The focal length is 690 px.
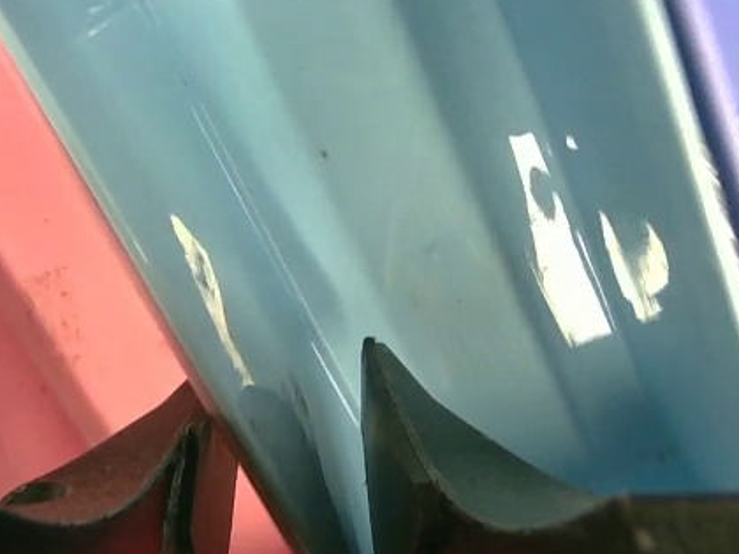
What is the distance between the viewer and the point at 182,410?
10.3cm

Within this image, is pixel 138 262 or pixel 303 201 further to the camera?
pixel 303 201

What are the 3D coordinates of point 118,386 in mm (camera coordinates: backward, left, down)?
(-187, 70, 30)

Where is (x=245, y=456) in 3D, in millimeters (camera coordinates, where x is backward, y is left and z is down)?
(-110, 20, 29)

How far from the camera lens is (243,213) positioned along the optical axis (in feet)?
0.551

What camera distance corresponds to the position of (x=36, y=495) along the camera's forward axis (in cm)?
7.0

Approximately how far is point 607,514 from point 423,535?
1.46 inches

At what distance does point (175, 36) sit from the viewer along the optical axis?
0.519 ft

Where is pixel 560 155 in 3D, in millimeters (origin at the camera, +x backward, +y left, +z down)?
(-170, -45, -29)

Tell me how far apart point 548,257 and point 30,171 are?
0.439 ft

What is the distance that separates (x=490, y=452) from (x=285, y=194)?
0.099m

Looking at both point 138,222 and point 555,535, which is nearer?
point 555,535

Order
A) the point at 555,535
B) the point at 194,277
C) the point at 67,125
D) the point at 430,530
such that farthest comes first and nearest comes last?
the point at 194,277 > the point at 67,125 > the point at 430,530 > the point at 555,535

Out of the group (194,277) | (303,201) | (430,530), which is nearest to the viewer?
(430,530)

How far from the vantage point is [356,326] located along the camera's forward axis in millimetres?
182

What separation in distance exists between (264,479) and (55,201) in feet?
0.333

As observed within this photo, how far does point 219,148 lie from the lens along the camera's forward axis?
0.166 meters

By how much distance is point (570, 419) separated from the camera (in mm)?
190

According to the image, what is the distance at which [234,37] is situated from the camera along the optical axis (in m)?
0.159

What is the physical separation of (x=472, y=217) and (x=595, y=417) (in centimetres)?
6.4

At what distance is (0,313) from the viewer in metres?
0.182

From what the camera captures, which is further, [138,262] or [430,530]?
[138,262]

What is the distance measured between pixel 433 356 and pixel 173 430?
0.336 ft
